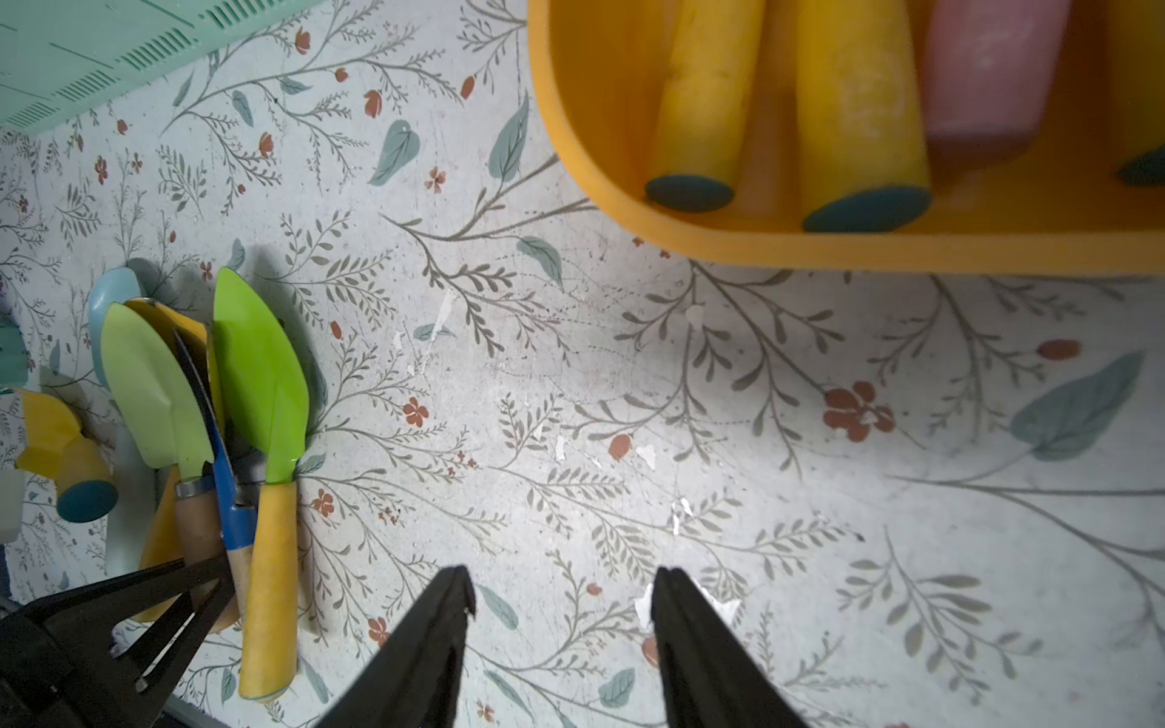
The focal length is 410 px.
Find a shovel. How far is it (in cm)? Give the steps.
Pixel: (264, 385)
Opposite edges: (255, 294), (283, 690)
Span in pixels = √((283 − 255)² + (690 − 294)²) = 397 px
Real span ≈ 19.8 cm
Distance = focal length × real span / span in pixels = 410 × 19.8 / 397 = 20.4 cm
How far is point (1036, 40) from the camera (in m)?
0.087
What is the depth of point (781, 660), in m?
0.148
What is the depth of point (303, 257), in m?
0.220
